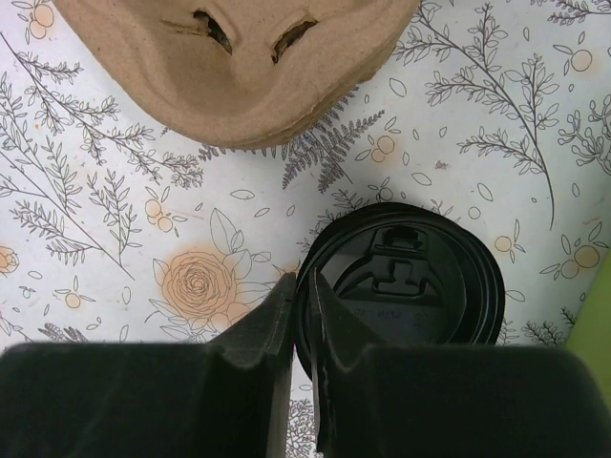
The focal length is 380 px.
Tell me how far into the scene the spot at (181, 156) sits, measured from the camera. 19.2 cm.
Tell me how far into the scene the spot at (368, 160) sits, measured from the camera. 18.5 cm.
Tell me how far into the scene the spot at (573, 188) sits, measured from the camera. 18.1 cm.
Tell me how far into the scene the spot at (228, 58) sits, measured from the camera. 14.9 cm.
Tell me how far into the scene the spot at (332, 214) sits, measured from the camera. 19.3 cm.
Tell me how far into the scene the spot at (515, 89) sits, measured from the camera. 17.3 cm.
